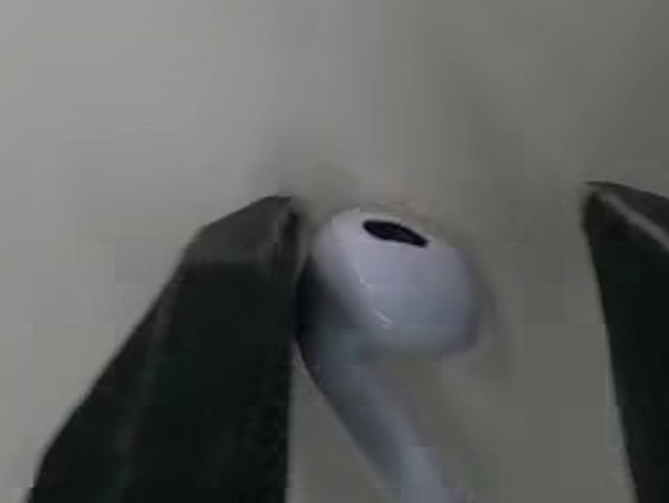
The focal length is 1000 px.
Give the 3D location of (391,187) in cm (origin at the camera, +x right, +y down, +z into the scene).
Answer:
(0.6, -0.7, 10.2)

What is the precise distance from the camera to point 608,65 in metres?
0.093

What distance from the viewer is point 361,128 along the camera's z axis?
100 millimetres

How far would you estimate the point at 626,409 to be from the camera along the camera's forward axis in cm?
8.7

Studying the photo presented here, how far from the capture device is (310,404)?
10.7 cm

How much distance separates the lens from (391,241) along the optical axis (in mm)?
90

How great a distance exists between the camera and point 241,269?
77mm

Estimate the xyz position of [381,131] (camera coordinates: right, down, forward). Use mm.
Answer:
(5, -12, 100)

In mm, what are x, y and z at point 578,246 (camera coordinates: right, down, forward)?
(25, -1, 101)

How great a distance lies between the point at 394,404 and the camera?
99mm

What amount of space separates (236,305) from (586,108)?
1.62 inches

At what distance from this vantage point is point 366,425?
10.1 cm

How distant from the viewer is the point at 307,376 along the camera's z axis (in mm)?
103

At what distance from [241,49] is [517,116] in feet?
0.092

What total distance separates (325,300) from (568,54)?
0.032 m
